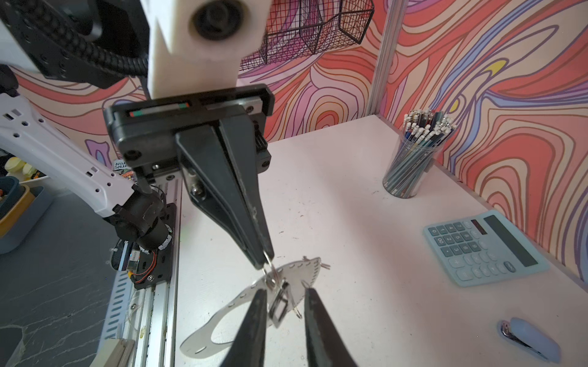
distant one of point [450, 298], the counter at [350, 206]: The counter at [350, 206].
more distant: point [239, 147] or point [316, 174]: Point [316, 174].
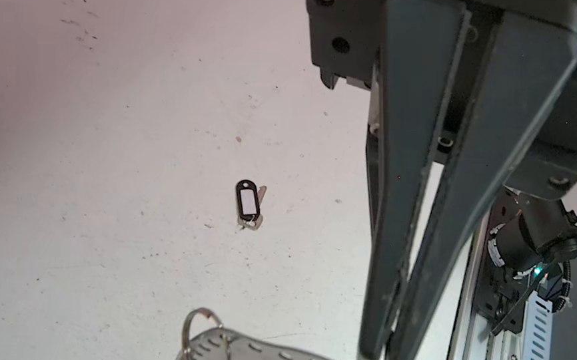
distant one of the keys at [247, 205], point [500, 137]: The keys at [247, 205].
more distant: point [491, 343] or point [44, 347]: Point [491, 343].
